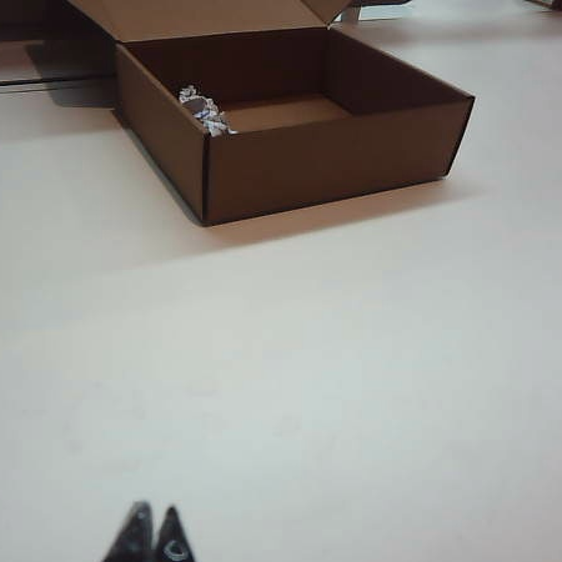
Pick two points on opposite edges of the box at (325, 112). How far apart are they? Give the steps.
Real size: about 26.8 cm
Endpoints: (124, 112), (470, 112)
Size in the image = 470 - 124 = 346 px
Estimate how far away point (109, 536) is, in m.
0.211
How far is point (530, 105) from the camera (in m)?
0.556
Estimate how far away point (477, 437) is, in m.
0.250
